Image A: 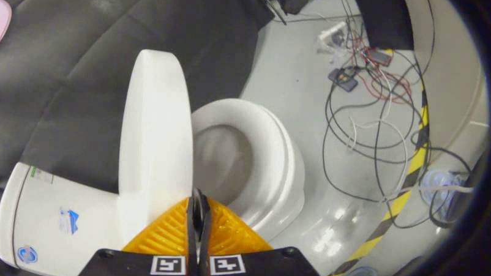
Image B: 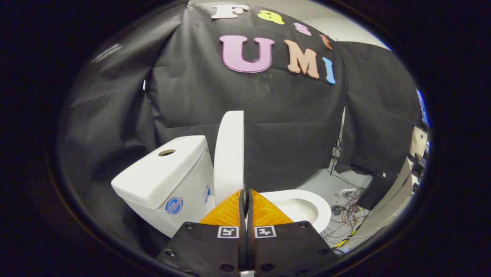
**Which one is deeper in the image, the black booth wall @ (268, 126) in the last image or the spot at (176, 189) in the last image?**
the black booth wall @ (268, 126) in the last image

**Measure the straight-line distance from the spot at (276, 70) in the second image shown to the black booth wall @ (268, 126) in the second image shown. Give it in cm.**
38.5 centimeters

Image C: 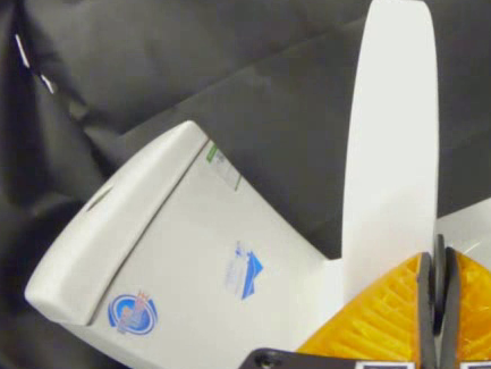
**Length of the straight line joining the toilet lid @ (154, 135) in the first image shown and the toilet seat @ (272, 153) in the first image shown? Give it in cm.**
17.6 centimeters

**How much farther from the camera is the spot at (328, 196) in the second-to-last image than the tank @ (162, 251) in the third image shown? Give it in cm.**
53.4 centimeters

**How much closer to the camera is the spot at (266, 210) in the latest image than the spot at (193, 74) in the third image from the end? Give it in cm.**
20.1 centimeters

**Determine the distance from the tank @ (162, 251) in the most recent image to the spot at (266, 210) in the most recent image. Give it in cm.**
21.6 centimeters

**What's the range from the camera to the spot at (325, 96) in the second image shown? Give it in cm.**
75.8 centimeters

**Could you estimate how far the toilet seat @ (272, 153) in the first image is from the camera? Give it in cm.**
27.1 centimeters

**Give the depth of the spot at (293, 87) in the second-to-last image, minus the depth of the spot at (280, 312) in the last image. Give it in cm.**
23.5 centimeters

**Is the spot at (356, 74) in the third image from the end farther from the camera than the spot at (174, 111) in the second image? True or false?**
true

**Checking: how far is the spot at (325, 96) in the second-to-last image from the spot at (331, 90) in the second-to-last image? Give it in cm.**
11.4 centimeters

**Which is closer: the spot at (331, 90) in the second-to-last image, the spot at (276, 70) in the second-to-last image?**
the spot at (276, 70) in the second-to-last image

